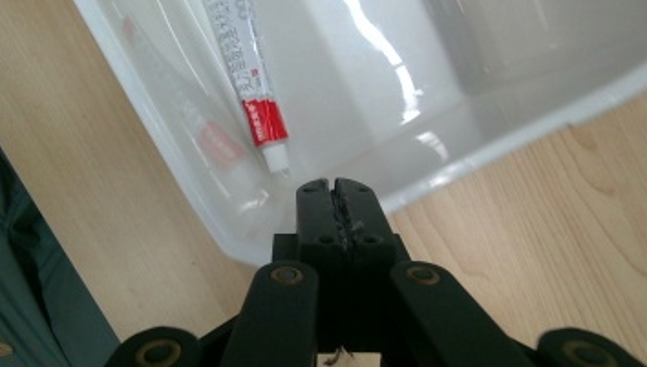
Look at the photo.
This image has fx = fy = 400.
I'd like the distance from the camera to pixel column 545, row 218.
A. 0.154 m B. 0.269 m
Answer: B
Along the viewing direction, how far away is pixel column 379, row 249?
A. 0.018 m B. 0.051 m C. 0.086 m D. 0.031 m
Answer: C
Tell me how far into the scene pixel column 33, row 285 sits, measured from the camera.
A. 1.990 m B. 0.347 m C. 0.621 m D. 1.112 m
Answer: B
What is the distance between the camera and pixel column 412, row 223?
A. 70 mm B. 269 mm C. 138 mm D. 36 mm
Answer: B
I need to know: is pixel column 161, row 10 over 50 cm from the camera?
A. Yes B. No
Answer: B
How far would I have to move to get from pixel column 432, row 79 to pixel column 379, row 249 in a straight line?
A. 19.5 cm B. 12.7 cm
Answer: A
